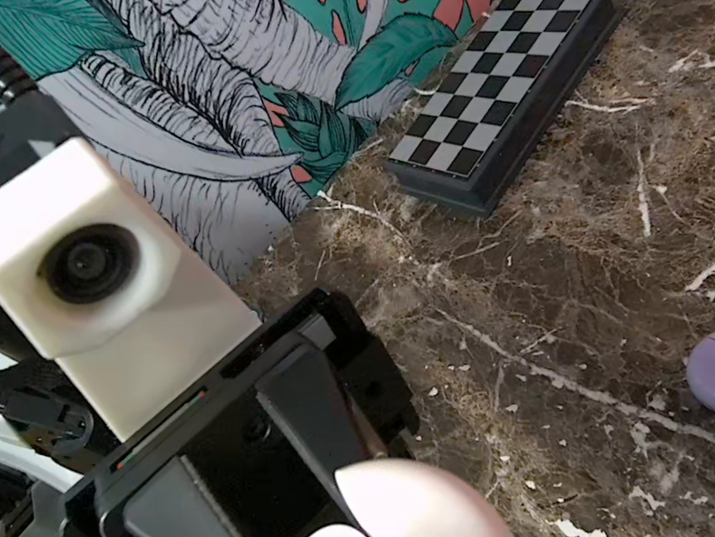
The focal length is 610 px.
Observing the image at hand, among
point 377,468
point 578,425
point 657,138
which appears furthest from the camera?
point 657,138

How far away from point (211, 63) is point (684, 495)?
0.571 meters

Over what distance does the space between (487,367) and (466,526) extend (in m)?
0.374

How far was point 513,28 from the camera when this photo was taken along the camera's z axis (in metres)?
0.624

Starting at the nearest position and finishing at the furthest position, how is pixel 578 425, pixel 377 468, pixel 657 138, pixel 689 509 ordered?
pixel 377 468 → pixel 689 509 → pixel 578 425 → pixel 657 138

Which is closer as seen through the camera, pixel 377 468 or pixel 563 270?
pixel 377 468

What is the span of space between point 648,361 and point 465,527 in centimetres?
34.6

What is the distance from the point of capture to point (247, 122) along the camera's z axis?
2.319 feet

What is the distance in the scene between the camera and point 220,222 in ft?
2.422

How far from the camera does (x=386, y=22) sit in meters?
0.740

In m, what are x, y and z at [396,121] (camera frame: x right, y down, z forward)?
(0.047, -0.158, 0.717)

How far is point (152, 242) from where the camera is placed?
0.442ft

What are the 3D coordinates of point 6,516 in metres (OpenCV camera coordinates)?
(-0.411, 0.272, 0.721)

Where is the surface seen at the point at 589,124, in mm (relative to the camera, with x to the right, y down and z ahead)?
(209, -119, 544)

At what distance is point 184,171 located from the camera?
2.283ft

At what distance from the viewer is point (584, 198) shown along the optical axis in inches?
19.80

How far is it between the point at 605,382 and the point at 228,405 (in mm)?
316

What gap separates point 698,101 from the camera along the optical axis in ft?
1.614

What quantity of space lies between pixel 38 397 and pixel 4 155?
0.161 meters

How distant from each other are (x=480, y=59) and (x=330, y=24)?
187 millimetres

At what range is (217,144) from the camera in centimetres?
70.0

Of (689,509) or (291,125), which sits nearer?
(689,509)

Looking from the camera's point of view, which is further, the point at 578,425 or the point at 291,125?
the point at 291,125
